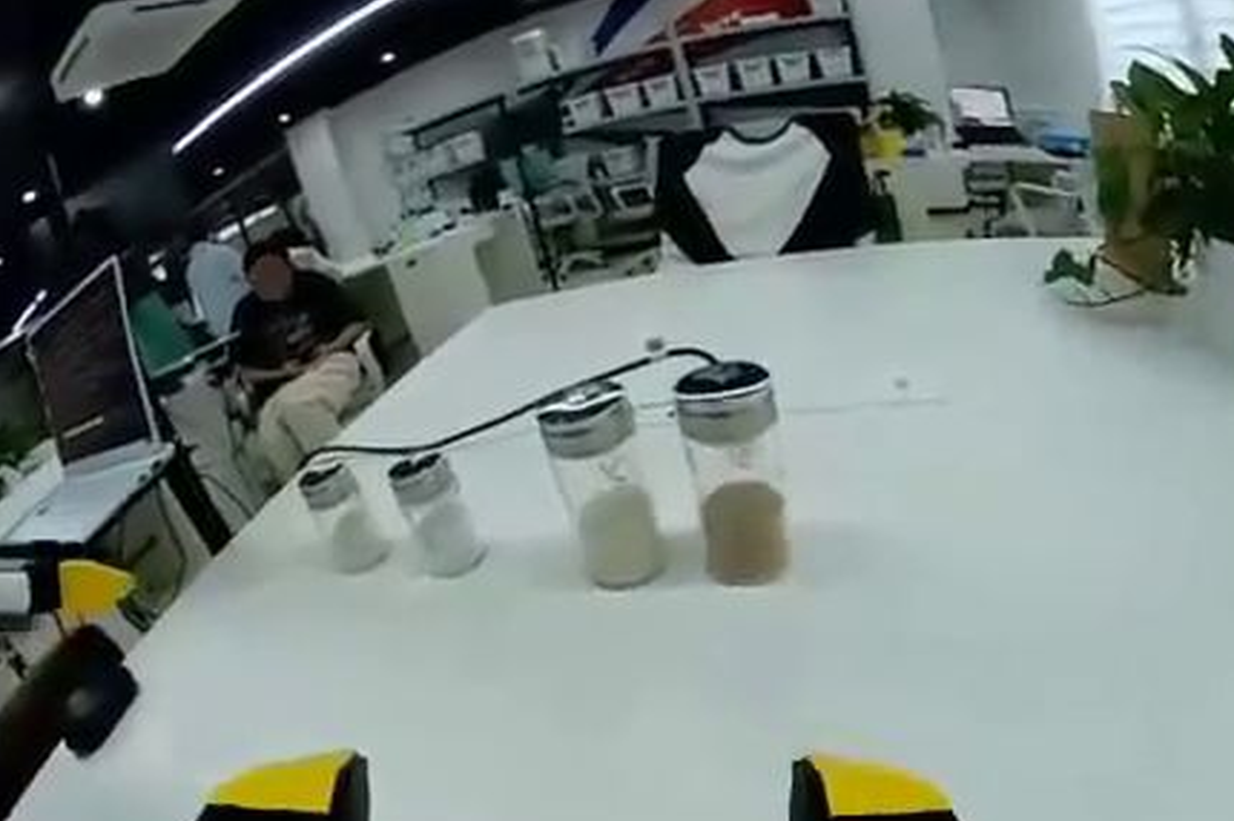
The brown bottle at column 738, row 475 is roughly 4.8 cm across.
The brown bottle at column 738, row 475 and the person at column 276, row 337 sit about 225.6 cm from each other.
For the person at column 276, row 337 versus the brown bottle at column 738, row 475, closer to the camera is the brown bottle.
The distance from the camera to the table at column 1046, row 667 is 22.7 cm.
